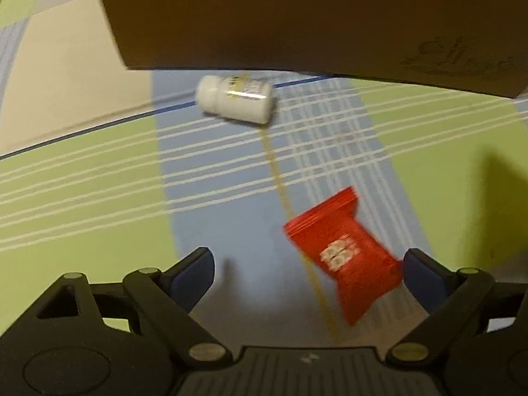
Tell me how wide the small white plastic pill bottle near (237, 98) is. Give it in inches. roughly 1.0 in
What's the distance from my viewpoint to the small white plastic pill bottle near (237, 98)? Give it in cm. That's 20.8 cm.
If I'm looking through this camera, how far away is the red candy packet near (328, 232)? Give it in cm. 18.6 cm from the camera.
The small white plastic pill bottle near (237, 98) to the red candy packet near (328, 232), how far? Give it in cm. It's about 9.8 cm.
